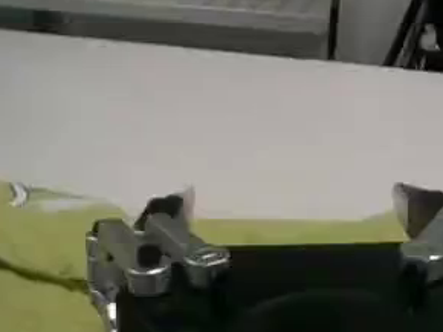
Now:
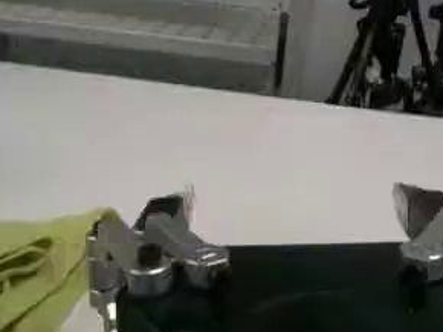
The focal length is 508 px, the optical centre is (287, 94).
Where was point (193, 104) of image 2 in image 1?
[251, 73]
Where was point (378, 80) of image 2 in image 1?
[433, 46]
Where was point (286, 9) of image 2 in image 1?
out of view
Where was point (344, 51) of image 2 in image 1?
[397, 17]
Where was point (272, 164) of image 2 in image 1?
[336, 130]
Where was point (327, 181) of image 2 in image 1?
[393, 146]
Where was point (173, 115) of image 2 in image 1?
[232, 84]
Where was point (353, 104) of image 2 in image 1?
[408, 72]
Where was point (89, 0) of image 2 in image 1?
out of view
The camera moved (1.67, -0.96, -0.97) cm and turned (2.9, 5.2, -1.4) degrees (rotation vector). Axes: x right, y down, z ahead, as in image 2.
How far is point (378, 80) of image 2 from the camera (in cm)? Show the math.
Same point in image 1: (433, 46)
Lens distortion: small
With the camera's turn undone = (433, 46) rotated by (-2.9, -5.2, 1.4) degrees = (385, 76)
Disparity in x = 385 - 378 = 7 px, too small to triangulate
Estimated depth ≈ 118.4 cm
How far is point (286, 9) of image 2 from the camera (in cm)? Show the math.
Same point in image 1: out of view, so can't triangulate
Estimated depth ≈ 100.5 cm
